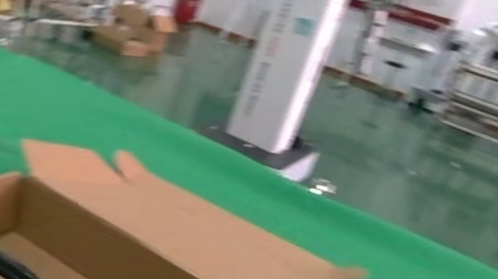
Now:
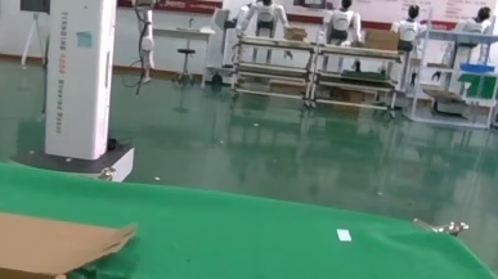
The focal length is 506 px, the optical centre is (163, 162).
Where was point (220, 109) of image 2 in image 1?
[414, 136]
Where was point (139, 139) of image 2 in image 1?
[320, 144]
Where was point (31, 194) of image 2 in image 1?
[236, 187]
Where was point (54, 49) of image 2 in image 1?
[268, 30]
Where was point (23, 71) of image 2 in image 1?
[220, 44]
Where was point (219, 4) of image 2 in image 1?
[449, 21]
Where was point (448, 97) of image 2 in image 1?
out of view
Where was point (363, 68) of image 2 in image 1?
out of view
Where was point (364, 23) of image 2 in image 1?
out of view
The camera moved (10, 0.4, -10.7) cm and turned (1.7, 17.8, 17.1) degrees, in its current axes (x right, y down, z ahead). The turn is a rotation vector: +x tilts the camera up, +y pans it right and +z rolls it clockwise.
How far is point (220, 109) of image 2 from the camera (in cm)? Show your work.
Match in image 1: (414, 136)
Lens distortion: small
Without the rotation = (414, 136) rotated by (-1.7, -17.8, -17.1) degrees = (227, 109)
Disparity in x = 227 - 220 = 7 px, too small to triangulate
Estimated depth: about 533.8 cm
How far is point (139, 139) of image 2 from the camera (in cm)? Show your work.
Match in image 1: (320, 144)
Lens distortion: small
Without the rotation = (320, 144) rotated by (-1.7, -17.8, -17.1) degrees = (151, 139)
Disparity in x = 151 - 139 = 12 px
Pixels from centre = 151 - 163 = -12 px
Depth = (focal length * move right - pixels from centre * move ahead) / disparity = (506 * 10 - (-12) * (-10.7)) / 12 = (5060 - 128.4) / 12 = 4931.6 / 12 = 411.0 cm
